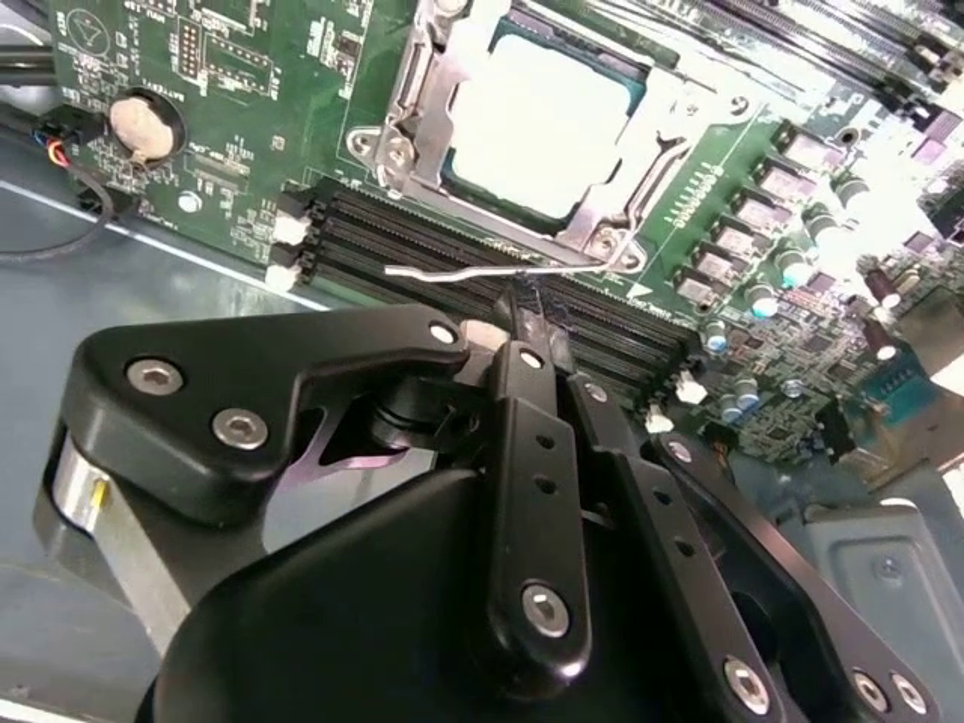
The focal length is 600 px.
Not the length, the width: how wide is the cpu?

Probably around 4.8 centimetres.

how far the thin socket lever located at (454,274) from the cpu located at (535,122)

Just about 6.1 centimetres.

